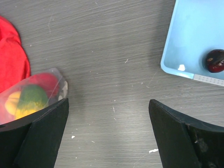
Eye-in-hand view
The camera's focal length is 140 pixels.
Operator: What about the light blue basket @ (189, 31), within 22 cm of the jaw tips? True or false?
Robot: False
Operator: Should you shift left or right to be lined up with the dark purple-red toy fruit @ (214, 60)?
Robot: right
